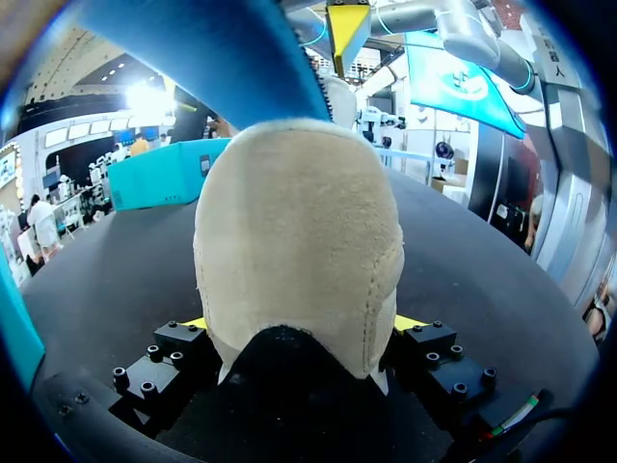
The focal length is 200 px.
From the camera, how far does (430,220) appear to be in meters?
0.304

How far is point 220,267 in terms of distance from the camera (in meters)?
0.056

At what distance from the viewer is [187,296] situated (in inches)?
6.08

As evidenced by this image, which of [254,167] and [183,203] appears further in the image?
[183,203]

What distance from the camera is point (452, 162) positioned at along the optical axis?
2.009m

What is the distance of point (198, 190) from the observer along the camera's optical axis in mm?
433

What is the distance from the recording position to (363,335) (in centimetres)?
5.6

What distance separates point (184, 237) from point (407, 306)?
285 millimetres

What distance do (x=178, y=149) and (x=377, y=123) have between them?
3050 mm

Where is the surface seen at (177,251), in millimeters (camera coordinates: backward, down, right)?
(-223, 19, -164)

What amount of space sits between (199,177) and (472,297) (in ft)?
1.800

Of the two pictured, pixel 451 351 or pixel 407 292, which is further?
pixel 407 292

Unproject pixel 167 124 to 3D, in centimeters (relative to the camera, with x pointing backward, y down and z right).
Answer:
(-486.1, -372.2, -463.1)

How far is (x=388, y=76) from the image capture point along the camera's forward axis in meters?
3.748

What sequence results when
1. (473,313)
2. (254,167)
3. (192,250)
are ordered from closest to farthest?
(254,167)
(473,313)
(192,250)

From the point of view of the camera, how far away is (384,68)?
3.722 meters

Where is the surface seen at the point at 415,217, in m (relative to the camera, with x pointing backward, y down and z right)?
(-0.314, -0.033, 0.188)

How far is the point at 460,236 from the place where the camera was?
0.819 feet

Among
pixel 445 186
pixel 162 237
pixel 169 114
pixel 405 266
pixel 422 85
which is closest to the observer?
pixel 405 266

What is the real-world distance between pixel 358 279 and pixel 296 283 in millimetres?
17

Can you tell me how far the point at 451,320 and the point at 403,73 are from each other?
5.519 m

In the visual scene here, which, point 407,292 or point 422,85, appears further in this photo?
point 422,85

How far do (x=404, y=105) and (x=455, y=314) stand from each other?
5376 millimetres
